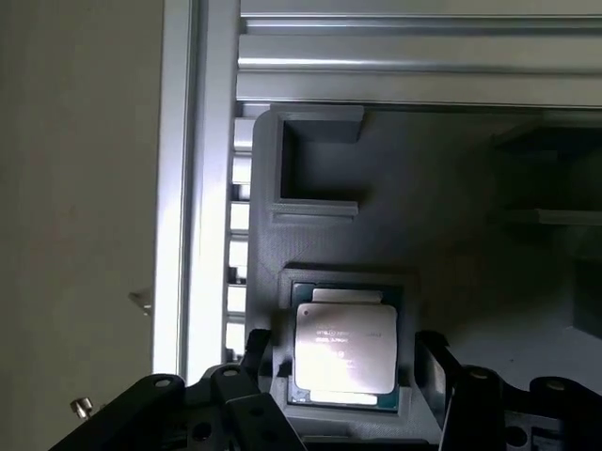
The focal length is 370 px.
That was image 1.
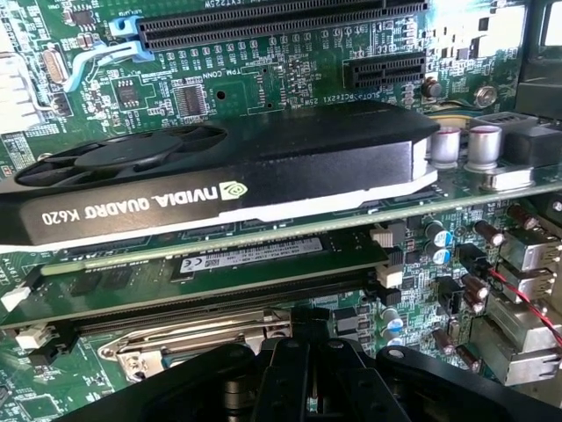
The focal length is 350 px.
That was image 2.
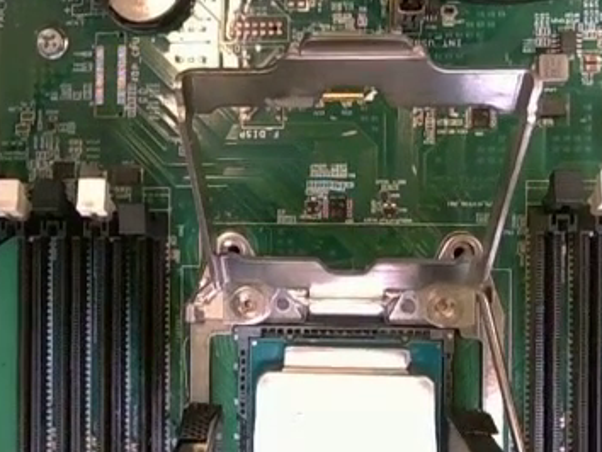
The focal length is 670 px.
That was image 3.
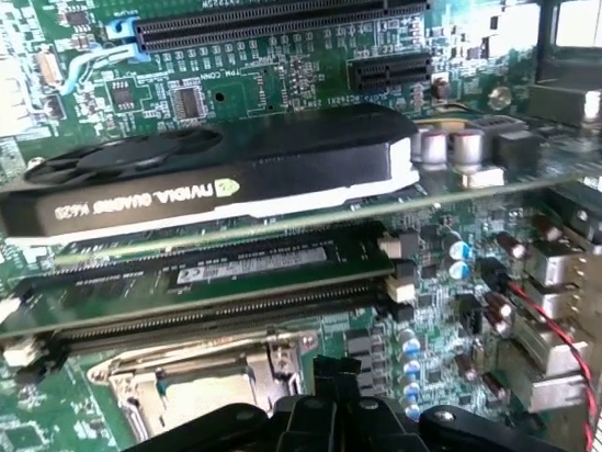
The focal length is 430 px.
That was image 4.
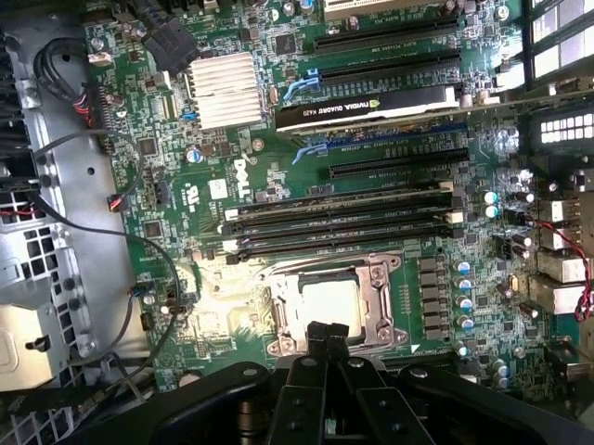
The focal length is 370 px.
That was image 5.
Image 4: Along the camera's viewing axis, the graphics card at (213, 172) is 3.4 inches out.
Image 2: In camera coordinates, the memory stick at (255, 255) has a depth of 5.2 inches.
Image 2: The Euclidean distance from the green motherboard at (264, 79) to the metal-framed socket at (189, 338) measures 4.7 inches.
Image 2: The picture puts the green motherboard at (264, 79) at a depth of 4.8 inches.
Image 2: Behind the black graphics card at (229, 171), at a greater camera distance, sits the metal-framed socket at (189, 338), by 4.0 inches.
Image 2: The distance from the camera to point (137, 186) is 2.4 inches.
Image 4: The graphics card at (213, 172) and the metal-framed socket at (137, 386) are 5.6 inches apart.
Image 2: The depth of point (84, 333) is 6.0 inches.
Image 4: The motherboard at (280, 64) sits 5.7 inches from the camera.
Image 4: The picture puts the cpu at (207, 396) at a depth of 7.5 inches.
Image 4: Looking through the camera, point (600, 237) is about 6.2 inches away.
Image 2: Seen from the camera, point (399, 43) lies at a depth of 4.8 inches.
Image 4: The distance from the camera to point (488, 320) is 7.5 inches.
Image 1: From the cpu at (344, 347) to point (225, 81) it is 5.2 inches.
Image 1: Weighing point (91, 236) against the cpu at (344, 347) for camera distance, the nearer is the cpu at (344, 347).
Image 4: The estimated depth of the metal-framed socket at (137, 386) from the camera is 7.4 inches.
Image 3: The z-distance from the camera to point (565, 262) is 6.2 inches.
